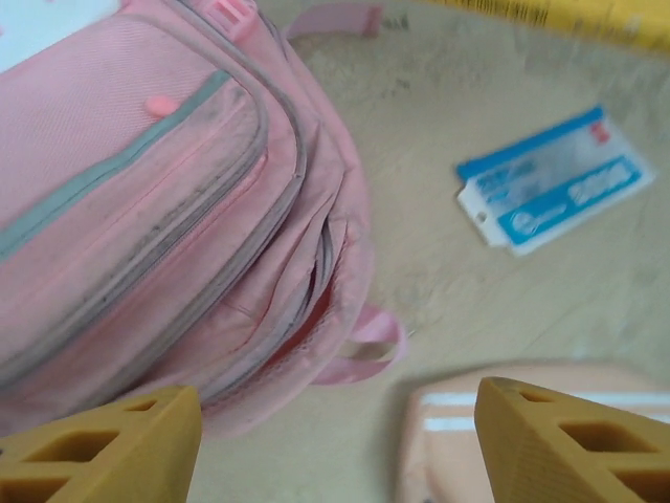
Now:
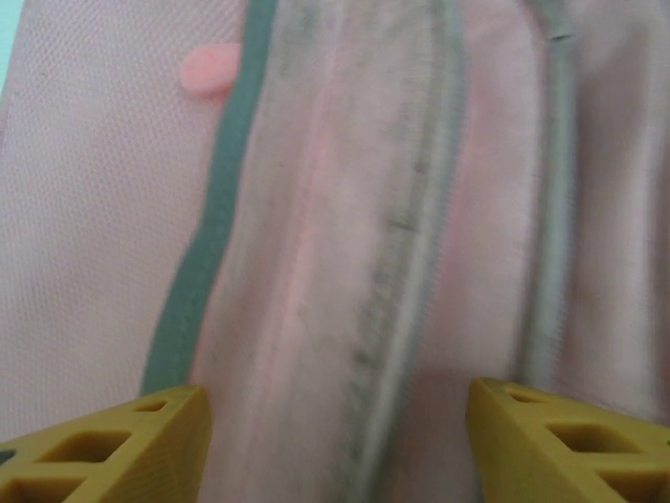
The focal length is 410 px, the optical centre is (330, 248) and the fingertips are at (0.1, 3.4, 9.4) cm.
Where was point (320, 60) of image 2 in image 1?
[208, 130]
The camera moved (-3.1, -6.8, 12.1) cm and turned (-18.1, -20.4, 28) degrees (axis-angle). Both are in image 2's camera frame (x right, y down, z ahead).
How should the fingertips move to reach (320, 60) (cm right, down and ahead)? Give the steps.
In image 1: (208, 130)
Lens distortion: too large to triangulate
Depth by eye ≈ 10.1 cm
Right of the camera = (x − centre x) × depth / focal length = (320 − 330) × 10.1 / 410 = -0.2 cm
Down from the camera = (y − centre y) × depth / focal length = (60 − 248) × 10.1 / 410 = -4.6 cm
Offset = (right, down, depth) − fingertips = (-0.2, -4.6, 10.1) − (0.1, 3.4, 9.4) = (-0.3, -8.0, 0.7) cm
Would the fingertips close on that exact spot? no
